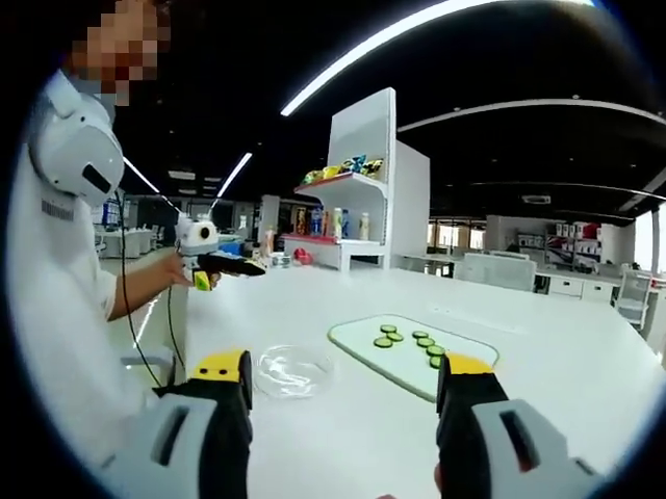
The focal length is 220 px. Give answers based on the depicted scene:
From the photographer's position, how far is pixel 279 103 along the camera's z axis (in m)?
2.692

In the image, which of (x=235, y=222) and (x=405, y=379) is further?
(x=235, y=222)

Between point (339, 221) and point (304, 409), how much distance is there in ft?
3.579

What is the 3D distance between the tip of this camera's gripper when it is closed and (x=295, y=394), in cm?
15.8

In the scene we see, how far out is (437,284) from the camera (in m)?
0.927

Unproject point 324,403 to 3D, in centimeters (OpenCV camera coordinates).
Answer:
(-2.6, 17.1, 20.0)

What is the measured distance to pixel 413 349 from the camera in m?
0.329

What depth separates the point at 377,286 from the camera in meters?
0.836

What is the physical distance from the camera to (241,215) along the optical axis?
6.118 metres

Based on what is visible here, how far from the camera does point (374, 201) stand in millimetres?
1385

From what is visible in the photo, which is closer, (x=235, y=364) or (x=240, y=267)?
(x=235, y=364)

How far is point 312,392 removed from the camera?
21.9 cm

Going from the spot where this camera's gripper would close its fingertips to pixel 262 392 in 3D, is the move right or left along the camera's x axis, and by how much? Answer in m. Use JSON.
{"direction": "left", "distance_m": 0.110}

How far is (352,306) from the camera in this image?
574 mm

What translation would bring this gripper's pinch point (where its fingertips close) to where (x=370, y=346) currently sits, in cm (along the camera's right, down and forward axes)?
(2.8, 10.6, 21.2)

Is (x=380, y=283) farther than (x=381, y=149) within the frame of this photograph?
No

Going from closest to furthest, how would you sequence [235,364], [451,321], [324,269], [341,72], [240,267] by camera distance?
[235,364] → [240,267] → [451,321] → [324,269] → [341,72]

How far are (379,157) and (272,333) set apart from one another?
1.317 meters

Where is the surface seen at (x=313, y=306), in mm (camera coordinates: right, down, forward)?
(-87, 145, 553)

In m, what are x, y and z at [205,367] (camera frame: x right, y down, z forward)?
(-0.058, 0.048, 0.066)

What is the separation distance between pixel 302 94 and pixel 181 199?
5.289 m

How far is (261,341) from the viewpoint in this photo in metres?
0.330

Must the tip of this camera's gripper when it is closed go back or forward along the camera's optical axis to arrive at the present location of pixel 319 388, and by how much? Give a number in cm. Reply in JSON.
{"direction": "forward", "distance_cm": 10.1}

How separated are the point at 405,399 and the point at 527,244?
249.13 inches

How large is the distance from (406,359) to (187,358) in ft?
1.079

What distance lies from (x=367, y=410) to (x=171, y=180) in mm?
7285

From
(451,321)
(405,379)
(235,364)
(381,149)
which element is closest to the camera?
(235,364)
